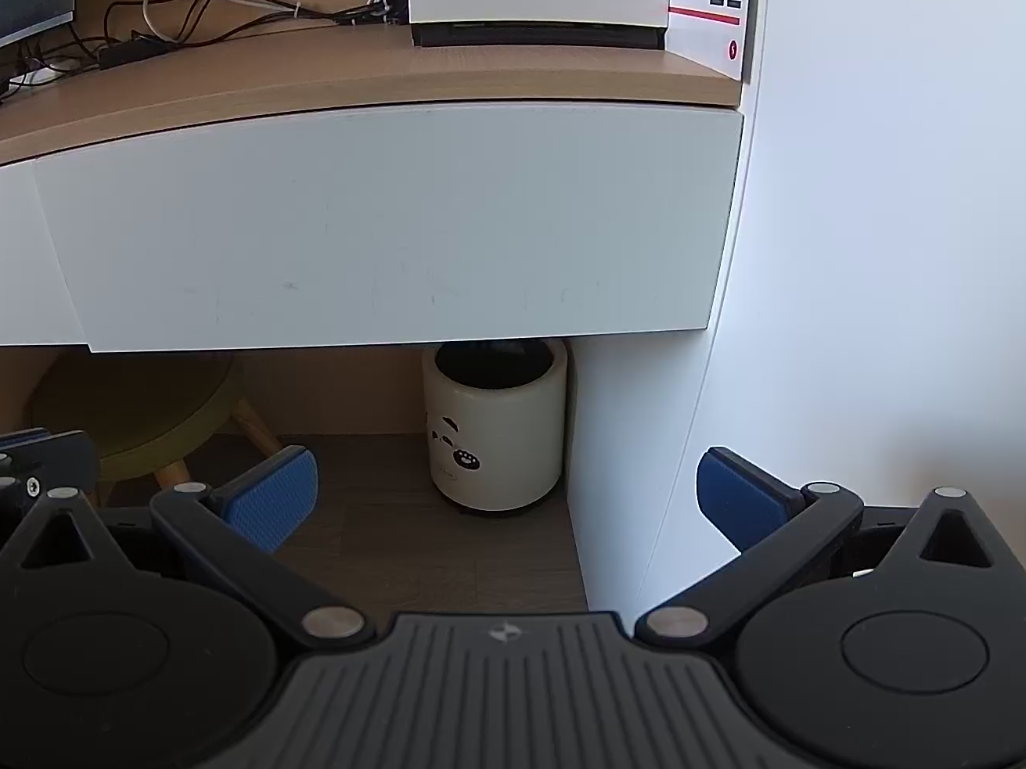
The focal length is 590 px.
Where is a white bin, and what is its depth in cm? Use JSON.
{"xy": [493, 425], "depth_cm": 90.6}
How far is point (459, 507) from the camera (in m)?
1.07
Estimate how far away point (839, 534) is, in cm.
7.2
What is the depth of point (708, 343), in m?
0.41
